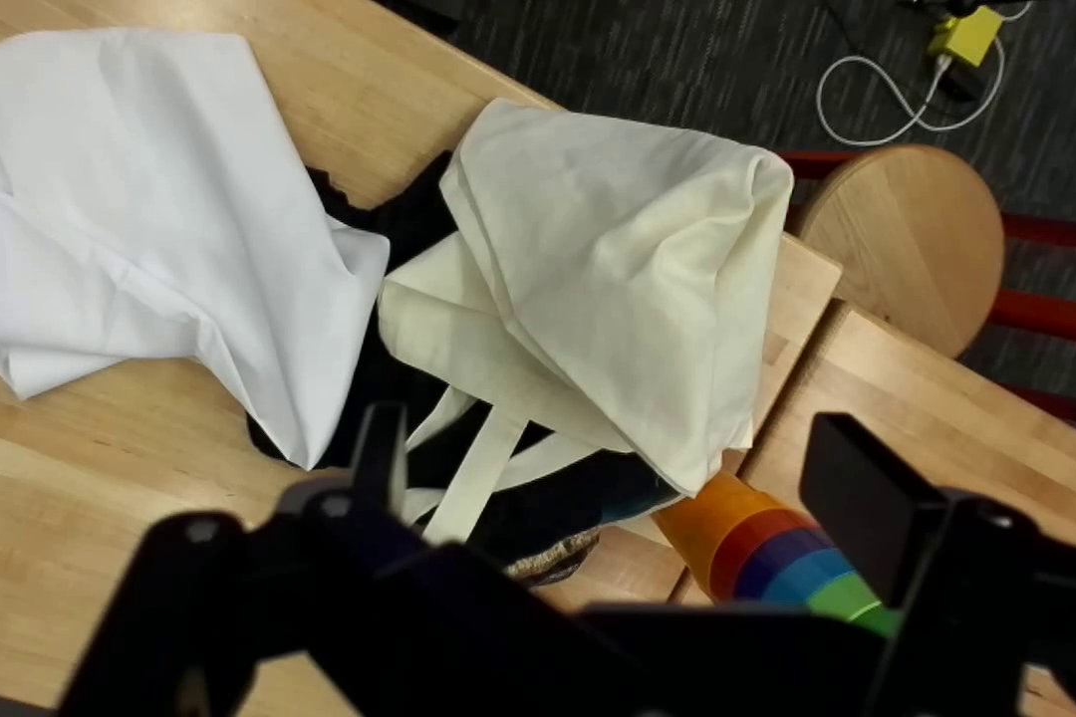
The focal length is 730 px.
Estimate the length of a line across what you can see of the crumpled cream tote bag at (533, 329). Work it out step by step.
Actual span: about 22.6 cm
Edges: (379, 305), (760, 366)
Span in pixels = sqrt((760 - 379)^2 + (366 - 305)^2) = 386 px
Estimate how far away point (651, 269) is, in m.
0.355
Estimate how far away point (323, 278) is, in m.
0.446
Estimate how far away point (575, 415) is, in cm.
41.9
